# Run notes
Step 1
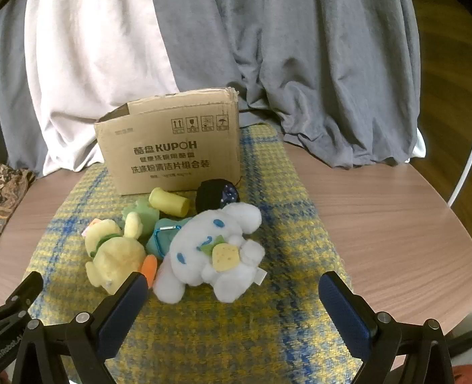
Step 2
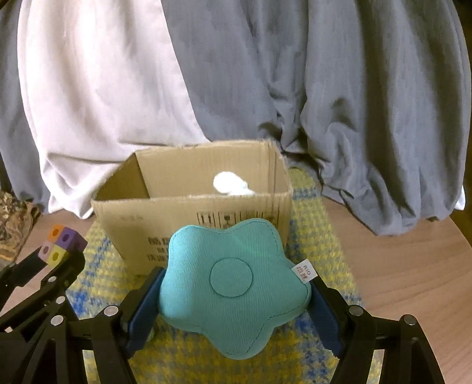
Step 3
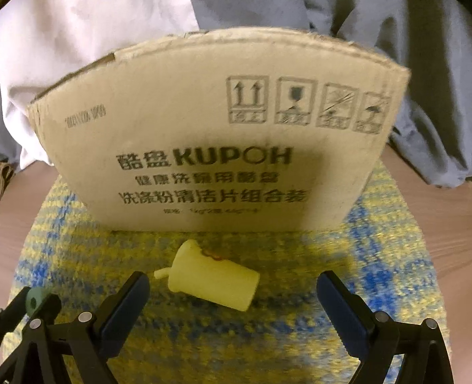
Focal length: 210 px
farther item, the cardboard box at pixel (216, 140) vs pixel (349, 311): The cardboard box at pixel (216, 140)
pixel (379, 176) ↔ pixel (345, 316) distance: 0.220 meters
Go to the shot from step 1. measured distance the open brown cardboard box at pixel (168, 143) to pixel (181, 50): 0.324 meters
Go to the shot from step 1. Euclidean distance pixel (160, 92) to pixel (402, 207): 0.634 meters
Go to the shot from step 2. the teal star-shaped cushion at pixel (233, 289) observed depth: 0.088 meters
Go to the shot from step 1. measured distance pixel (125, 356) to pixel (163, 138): 0.282 meters
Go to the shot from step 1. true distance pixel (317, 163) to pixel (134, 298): 0.437 meters
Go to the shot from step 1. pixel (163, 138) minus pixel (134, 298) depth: 0.202 meters
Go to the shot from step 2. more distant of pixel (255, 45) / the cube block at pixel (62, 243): Pixel (255, 45)
